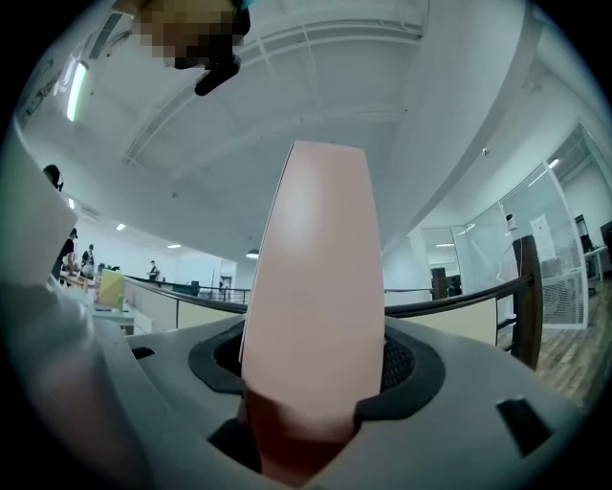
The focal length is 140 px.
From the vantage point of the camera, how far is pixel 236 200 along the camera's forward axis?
12.111ft

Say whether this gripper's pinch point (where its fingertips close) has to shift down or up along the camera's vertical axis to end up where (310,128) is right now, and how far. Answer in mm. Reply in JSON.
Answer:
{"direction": "up", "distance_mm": 1927}

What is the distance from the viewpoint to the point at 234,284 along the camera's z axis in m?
5.38

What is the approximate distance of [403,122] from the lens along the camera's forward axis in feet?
5.69

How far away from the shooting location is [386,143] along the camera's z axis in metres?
2.17

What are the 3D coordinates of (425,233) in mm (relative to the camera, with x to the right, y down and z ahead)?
(2685, -208, 2903)

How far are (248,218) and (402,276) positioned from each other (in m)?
4.86

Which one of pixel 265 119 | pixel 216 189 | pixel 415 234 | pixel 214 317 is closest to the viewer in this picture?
pixel 214 317

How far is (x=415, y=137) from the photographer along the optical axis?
1629mm

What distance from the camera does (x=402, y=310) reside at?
49.7 centimetres

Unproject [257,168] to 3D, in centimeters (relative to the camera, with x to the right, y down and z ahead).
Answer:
(-115.4, -158.1, 278.4)

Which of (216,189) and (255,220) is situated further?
(255,220)

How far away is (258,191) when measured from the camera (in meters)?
3.48

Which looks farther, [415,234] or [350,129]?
[415,234]

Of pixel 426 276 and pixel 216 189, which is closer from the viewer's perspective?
pixel 426 276

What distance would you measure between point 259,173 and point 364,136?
2.26 m

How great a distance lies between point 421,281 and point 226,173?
4.82m

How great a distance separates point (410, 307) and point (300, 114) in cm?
262.3

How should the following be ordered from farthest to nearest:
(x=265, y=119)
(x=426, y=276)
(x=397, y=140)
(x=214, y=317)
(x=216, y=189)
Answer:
(x=216, y=189), (x=426, y=276), (x=397, y=140), (x=265, y=119), (x=214, y=317)

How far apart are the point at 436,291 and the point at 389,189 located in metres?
2.39

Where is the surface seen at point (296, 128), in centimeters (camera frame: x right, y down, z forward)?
(-24.3, -187.7, 200.5)

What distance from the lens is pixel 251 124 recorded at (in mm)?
1870

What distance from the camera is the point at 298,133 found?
2.09 meters

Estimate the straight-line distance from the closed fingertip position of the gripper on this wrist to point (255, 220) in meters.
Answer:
4.97

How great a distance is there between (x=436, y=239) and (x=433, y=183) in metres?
2.17

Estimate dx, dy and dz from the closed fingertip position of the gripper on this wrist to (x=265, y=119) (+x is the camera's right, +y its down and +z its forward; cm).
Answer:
(-72.5, -200.7, 170.1)

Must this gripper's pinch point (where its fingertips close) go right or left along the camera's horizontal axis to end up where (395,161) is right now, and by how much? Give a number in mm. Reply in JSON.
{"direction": "right", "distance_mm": 1708}
